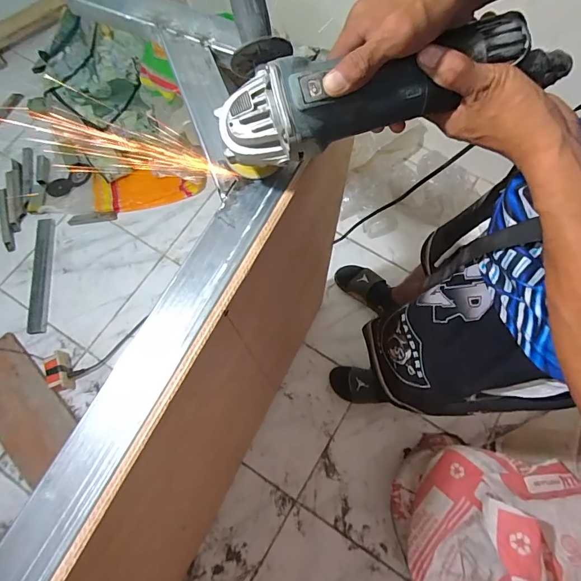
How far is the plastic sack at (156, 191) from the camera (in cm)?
131.4
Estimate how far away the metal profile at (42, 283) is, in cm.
124.8
